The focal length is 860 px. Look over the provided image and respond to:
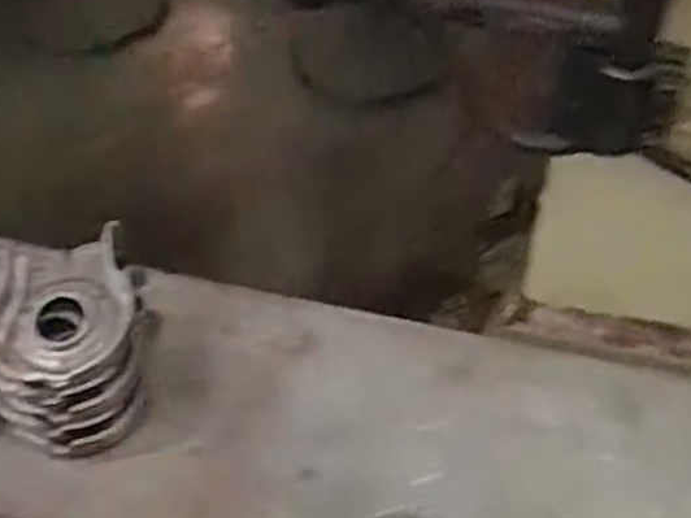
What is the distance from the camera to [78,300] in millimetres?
642

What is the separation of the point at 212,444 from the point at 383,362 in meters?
0.150

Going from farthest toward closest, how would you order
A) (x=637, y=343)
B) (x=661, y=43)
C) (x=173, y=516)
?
(x=637, y=343)
(x=173, y=516)
(x=661, y=43)

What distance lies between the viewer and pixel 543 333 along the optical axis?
2.507 feet

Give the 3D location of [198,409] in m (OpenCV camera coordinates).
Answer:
(-0.115, 0.119, 0.667)

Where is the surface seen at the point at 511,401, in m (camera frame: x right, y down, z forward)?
(0.132, 0.114, 0.667)

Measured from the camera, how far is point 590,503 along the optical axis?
0.608m

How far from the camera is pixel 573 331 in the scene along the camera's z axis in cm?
75.4

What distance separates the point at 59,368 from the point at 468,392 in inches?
12.15

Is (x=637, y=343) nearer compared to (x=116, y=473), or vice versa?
(x=116, y=473)

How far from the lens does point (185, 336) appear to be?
734mm

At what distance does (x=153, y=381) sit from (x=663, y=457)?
15.79 inches

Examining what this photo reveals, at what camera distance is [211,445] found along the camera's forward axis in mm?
647

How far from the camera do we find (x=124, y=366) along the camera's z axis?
0.605m

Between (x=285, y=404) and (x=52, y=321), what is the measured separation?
0.183 metres

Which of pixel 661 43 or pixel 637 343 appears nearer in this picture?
pixel 661 43

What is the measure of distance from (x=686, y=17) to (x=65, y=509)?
0.515m

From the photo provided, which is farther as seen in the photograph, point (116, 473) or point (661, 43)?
point (116, 473)

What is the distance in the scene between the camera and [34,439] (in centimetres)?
62.8

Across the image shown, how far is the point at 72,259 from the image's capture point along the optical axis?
659 millimetres

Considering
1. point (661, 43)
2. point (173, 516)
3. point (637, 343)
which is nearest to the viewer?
point (661, 43)

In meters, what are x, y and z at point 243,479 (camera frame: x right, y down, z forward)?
(-0.075, 0.162, 0.619)

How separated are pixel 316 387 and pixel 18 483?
228 millimetres
